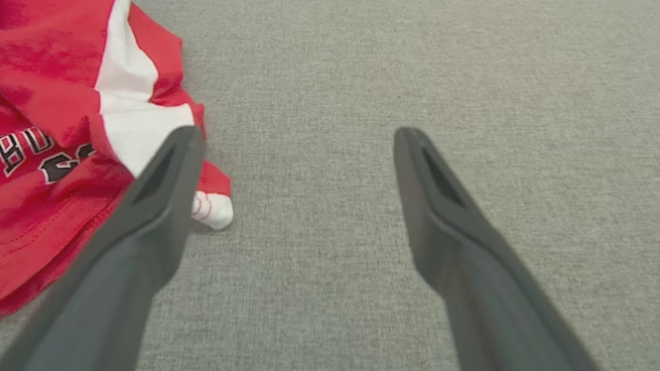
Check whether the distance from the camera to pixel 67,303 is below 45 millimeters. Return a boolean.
False
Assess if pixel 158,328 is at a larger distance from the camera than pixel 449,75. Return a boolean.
False
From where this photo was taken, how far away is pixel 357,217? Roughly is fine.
218 millimeters
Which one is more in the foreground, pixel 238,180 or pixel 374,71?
Pixel 238,180
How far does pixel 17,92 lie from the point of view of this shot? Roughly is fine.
204 millimeters
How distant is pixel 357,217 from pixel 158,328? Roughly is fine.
93 millimeters
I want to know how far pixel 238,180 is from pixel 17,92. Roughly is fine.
109 millimeters
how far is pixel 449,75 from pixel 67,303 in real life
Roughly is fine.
265 millimeters
